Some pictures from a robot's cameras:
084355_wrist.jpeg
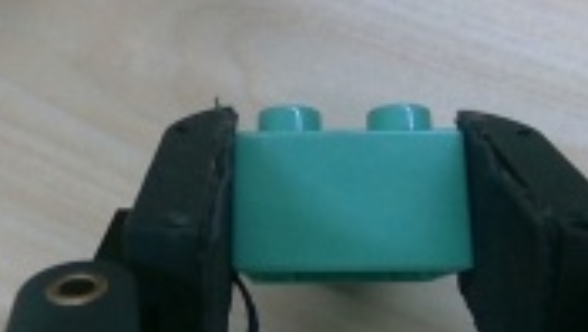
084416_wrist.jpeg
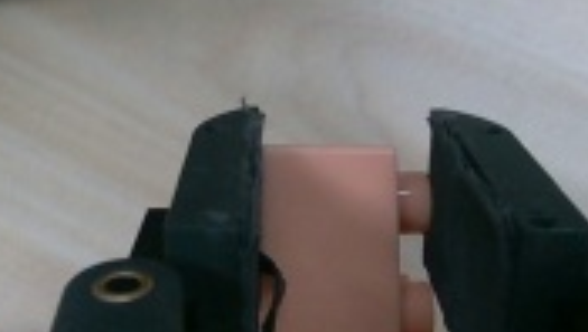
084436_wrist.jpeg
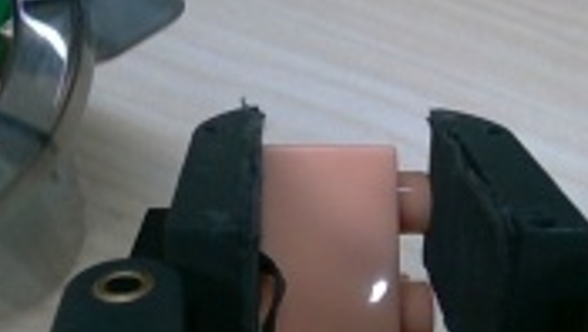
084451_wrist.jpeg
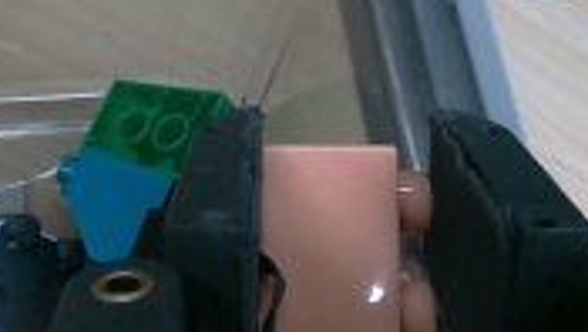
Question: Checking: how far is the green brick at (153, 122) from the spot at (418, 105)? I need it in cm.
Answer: About 12.1 cm

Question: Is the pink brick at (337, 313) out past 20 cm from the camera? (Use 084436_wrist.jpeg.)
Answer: No

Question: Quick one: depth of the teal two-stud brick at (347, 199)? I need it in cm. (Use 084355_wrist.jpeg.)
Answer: About 9.5 cm

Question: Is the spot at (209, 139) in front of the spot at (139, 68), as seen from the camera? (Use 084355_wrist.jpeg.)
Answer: Yes

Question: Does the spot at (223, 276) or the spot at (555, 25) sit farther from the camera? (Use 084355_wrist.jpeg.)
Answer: The spot at (555, 25)

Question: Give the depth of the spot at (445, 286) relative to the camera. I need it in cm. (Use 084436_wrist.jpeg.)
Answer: About 9.7 cm

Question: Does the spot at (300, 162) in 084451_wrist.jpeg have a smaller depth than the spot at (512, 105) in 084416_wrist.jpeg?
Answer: Yes

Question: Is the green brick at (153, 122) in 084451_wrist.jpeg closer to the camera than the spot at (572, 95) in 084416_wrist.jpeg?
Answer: No

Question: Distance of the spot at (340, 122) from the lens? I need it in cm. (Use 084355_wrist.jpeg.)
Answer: About 15.1 cm

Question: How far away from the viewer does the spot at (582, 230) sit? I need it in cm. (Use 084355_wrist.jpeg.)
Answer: About 7.3 cm

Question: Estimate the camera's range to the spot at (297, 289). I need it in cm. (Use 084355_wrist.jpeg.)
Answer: About 14.2 cm

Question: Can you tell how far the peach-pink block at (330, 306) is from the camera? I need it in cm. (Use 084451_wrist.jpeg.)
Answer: About 9.9 cm

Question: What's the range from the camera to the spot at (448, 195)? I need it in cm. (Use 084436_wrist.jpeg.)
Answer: About 9.4 cm

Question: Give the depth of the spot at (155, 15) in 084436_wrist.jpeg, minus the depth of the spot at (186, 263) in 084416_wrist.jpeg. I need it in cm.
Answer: 5.4 cm

